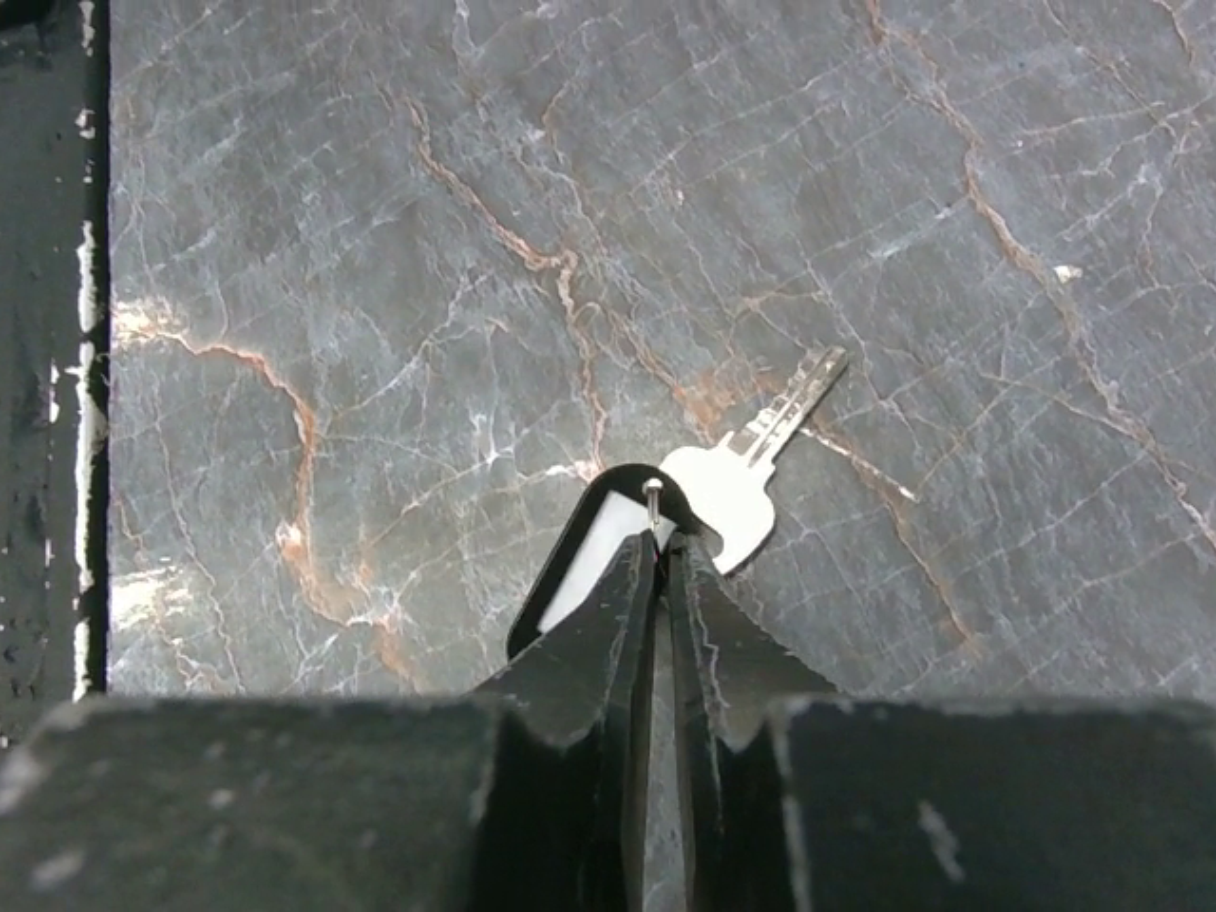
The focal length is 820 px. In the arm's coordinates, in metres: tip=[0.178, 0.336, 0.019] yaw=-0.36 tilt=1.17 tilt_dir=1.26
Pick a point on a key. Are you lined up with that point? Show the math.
Key: at (722, 474)
Spot straight below the gripper: (669, 561)
Error right in the picture ~ 0.011 m
Error up in the picture ~ 0.017 m
Picture right, in the arm's axes = (cos(yaw), sin(yaw)) = (cos(-0.36), sin(-0.36)) = (0.936, -0.352)
Picture up, in the arm's axes = (-sin(yaw), cos(yaw)) = (0.352, 0.936)
Move = error right * picture right + error up * picture up = 0.011 * (0.936, -0.352) + 0.017 * (0.352, 0.936) = (0.016, 0.012) m
New position = tip + move = (0.178, 0.336) + (0.016, 0.012) = (0.194, 0.348) m
Length of the move = sqrt(0.016**2 + 0.012**2) = 0.02000 m
Lined up (within 0.02 m)? 0.02000 >= 0.02, so no
